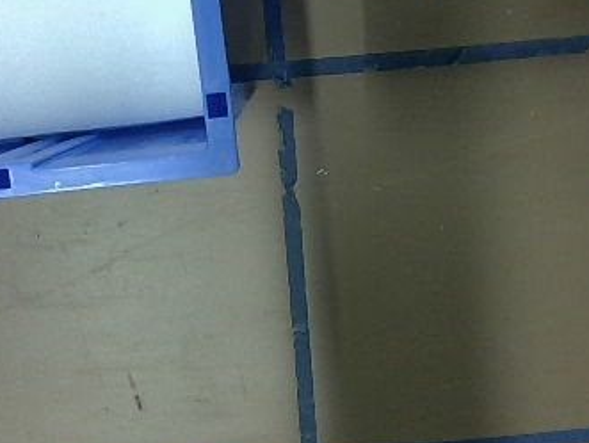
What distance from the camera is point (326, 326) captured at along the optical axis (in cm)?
49.2

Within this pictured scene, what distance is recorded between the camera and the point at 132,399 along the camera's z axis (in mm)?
502

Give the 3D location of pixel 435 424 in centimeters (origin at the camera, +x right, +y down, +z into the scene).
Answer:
(8.4, 12.2, 50.5)

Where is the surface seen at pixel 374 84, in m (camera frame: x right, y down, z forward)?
(0.045, -0.077, 0.462)

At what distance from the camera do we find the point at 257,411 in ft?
1.652

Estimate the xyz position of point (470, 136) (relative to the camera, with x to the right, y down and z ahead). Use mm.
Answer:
(100, -49, 469)

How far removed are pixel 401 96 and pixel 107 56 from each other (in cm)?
16.4

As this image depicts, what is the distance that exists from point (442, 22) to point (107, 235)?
227mm

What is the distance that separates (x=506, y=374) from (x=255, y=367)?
0.149 metres

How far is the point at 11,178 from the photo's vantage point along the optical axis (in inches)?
13.30

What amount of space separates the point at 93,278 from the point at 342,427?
6.87 inches

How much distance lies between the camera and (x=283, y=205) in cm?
47.7

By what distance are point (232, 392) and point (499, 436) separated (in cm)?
16.3

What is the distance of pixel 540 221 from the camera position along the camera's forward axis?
1.571 feet

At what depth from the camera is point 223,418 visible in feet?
1.655

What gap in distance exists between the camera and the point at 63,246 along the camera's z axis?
1.582ft

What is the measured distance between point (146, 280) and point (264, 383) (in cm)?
9.4

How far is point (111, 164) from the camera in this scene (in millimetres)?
340
